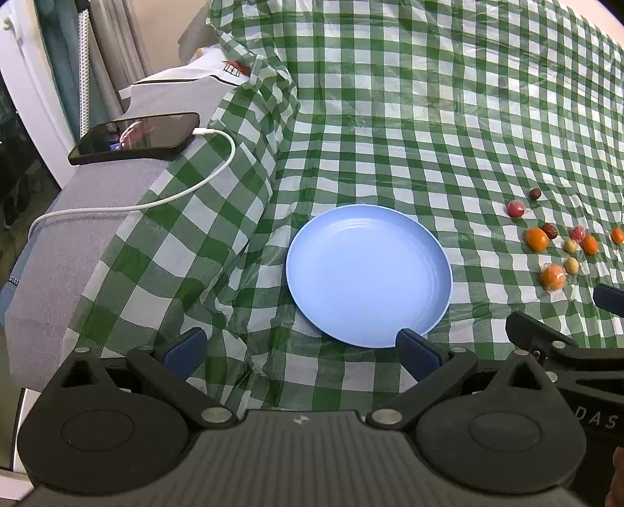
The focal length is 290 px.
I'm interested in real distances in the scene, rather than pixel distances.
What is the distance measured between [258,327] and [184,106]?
30.3cm

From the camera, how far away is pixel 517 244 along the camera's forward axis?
1.198 feet

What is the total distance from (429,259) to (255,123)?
30.4cm

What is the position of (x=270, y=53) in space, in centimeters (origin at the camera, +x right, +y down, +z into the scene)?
(-6.9, -42.9, 49.1)

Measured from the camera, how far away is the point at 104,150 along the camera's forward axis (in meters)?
0.249

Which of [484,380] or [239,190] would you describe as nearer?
[484,380]

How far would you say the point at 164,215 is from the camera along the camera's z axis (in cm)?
23.8

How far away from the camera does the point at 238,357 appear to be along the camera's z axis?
0.259 m

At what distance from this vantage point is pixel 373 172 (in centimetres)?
46.4

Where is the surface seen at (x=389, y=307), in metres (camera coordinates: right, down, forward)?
(0.099, 0.055, 0.319)

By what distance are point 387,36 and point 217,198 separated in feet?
1.629

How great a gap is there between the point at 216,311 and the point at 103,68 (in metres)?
0.768

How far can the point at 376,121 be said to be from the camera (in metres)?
0.534

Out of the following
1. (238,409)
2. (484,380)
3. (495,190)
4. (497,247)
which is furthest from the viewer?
(495,190)

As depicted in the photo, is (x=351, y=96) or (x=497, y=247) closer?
(x=497, y=247)

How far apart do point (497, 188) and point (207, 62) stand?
56.3 cm

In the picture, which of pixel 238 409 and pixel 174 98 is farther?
pixel 174 98

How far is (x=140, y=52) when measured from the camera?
64.6 cm

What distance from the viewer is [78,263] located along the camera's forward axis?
0.583 ft

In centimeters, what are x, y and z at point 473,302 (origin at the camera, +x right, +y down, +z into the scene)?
(21.5, 5.5, 31.7)

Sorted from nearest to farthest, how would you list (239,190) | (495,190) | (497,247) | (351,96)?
(239,190), (497,247), (495,190), (351,96)

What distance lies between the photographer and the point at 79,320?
6.12 inches

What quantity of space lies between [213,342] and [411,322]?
211mm
